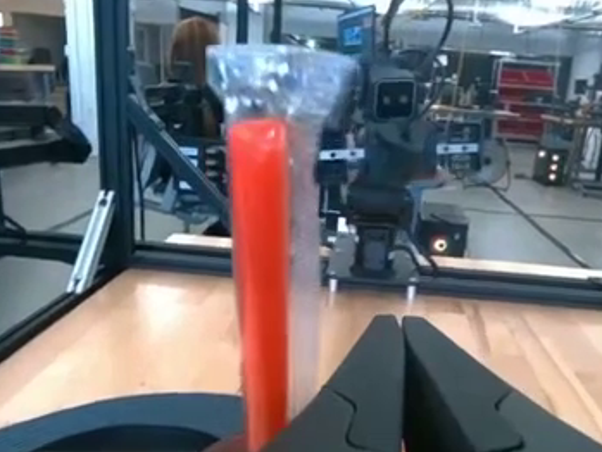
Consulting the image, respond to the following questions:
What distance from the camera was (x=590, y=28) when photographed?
4.282 m

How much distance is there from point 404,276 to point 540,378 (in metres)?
0.257

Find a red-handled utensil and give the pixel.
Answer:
(261, 259)

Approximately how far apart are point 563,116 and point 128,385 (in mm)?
4646

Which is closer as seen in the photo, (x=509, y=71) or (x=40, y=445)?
(x=40, y=445)

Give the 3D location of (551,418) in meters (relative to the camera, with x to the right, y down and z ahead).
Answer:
(0.030, 0.023, 0.063)

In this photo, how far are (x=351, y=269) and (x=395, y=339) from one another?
27.00 inches

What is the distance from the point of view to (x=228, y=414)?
1.477 ft

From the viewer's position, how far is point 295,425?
6.3 centimetres

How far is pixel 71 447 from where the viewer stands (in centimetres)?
40.5

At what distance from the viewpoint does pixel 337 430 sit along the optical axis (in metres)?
0.061

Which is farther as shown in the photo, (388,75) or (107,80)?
(107,80)

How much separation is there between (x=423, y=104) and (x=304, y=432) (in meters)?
0.619

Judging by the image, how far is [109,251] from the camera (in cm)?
76.6

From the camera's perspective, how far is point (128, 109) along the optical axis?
758 mm

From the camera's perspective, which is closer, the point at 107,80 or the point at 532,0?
the point at 107,80

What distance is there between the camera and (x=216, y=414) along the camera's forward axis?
450 mm

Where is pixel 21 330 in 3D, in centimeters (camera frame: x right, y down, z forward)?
(-28.1, 10.6, 57.7)
